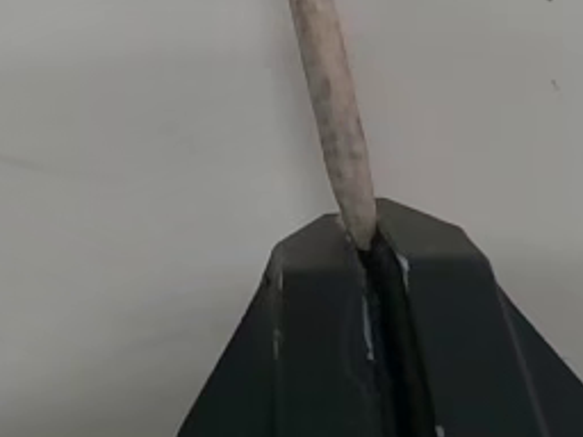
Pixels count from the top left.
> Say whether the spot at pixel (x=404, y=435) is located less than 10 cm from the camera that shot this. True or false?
true
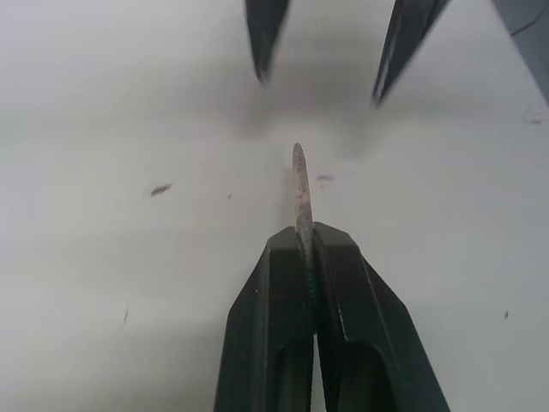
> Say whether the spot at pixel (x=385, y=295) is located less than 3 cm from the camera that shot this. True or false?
false
